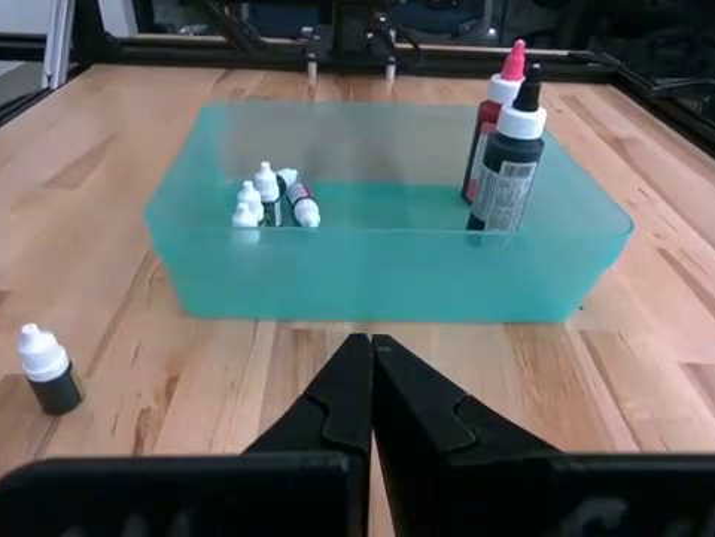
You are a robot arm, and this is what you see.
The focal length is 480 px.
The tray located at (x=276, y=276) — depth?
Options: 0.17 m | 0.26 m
0.26 m
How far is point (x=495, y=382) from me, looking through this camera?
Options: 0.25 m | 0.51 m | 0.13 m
0.25 m
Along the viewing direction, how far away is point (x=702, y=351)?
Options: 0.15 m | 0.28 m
0.28 m
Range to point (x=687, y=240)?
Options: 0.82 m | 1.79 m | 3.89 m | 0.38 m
0.38 m
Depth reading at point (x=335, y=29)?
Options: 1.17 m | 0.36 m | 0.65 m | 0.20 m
0.65 m
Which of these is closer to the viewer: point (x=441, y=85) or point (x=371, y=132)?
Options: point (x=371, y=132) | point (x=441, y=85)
point (x=371, y=132)
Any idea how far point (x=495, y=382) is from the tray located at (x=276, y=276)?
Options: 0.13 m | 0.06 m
0.13 m
